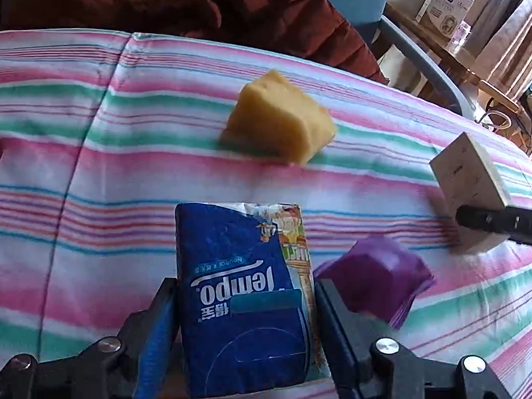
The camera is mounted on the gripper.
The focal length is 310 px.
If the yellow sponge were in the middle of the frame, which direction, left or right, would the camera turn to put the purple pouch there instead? right
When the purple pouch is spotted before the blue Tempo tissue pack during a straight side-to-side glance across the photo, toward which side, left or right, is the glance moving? left
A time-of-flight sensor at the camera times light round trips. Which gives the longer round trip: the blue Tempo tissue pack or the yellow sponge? the yellow sponge
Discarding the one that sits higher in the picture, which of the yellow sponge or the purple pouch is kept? the purple pouch
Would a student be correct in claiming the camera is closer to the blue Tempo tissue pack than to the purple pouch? yes
